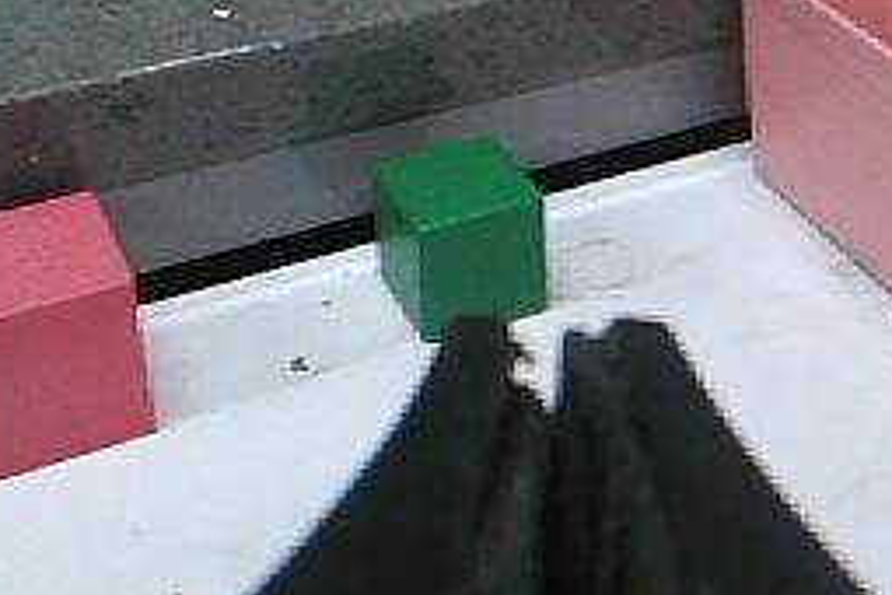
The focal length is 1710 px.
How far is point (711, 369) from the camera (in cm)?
58.6
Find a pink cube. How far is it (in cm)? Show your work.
Position in the image: (26, 288)
Edges: (6, 211), (72, 454)
Size in the image = √((72 - 6)² + (454 - 211)²) = 252 px
Real size ≈ 8.2 cm
Distance from the camera = focal length · real size / size in the image = 1710 · 8.2 / 252 = 55.6 cm
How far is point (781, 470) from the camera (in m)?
0.540
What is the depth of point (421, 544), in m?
0.087
